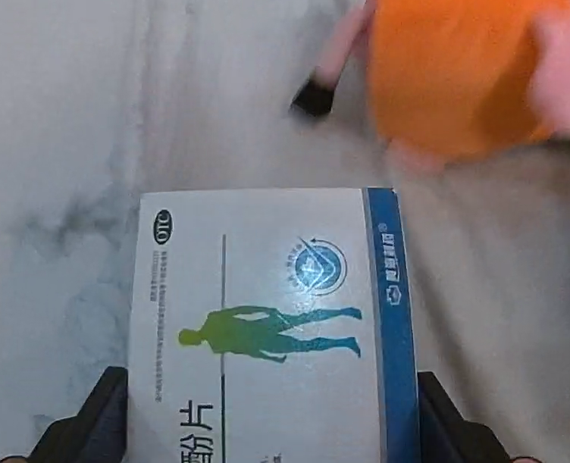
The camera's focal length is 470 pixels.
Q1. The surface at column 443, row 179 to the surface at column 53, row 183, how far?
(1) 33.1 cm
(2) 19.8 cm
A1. (2) 19.8 cm

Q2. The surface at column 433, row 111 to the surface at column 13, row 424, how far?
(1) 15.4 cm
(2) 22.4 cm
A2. (2) 22.4 cm

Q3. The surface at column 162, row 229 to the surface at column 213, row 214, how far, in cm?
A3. 1.4 cm.

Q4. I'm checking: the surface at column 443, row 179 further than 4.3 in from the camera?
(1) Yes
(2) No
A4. (1) Yes

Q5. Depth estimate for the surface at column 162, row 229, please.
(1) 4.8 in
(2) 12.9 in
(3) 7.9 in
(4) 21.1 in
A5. (1) 4.8 in

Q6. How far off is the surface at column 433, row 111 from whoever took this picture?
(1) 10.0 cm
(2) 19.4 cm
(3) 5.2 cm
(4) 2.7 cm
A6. (2) 19.4 cm

